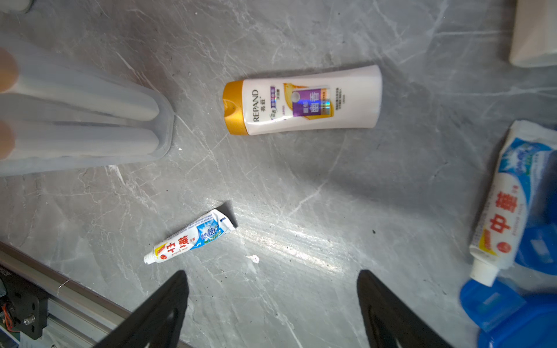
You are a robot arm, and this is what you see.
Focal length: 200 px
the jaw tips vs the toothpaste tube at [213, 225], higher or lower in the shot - Lower
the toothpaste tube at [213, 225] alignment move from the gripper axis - Left by 6 centimetres / down by 4 centimetres
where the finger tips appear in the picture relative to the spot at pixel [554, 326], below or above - Above
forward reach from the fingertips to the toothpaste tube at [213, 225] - 9 centimetres
